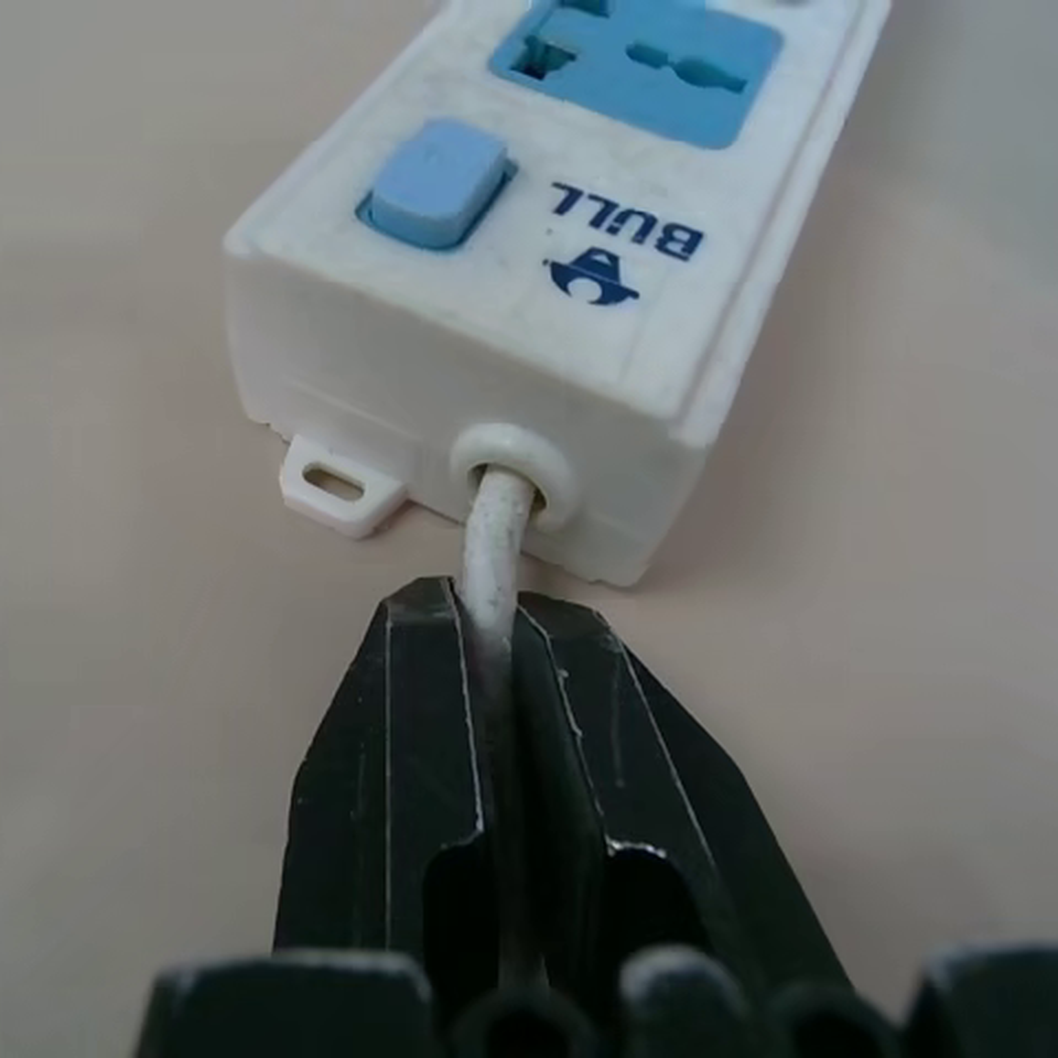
> If I'm looking through this camera, how far away is the power strip?
9.9 cm.
> How wide does the hand have to open to take the blue-grey switch?
1.3 cm.
> How far does the camera sit from the blue-grey switch?
10.0 cm.
